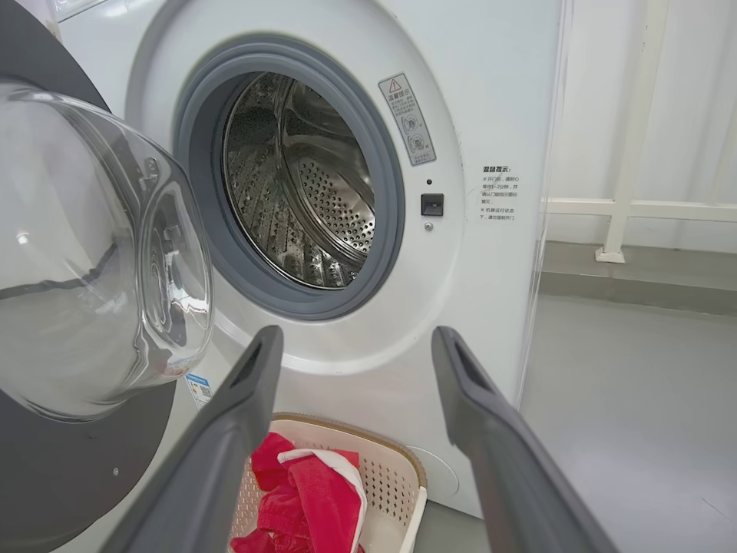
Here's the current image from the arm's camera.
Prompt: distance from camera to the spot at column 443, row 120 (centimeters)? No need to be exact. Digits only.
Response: 33

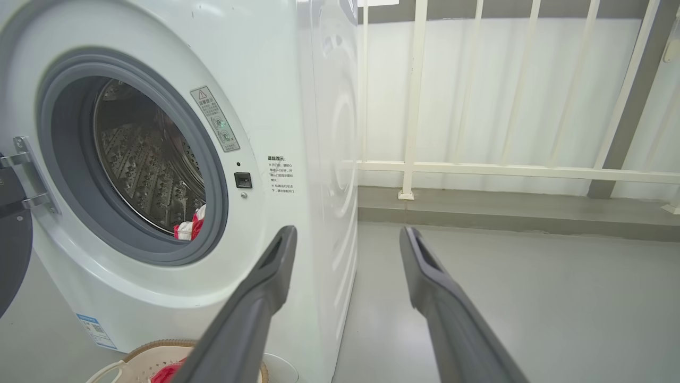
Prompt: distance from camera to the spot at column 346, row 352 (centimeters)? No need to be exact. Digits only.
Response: 59

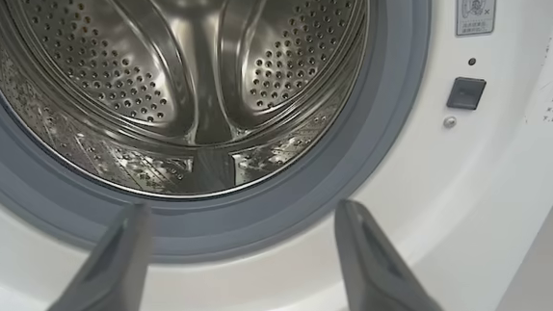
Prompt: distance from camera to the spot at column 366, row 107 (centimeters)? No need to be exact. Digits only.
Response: 32

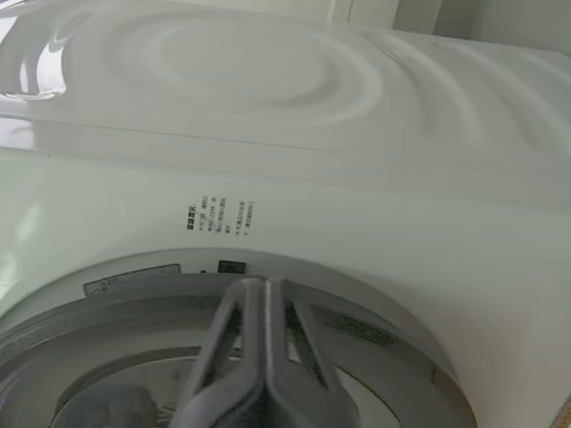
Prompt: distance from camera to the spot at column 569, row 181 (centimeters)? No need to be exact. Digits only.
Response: 44

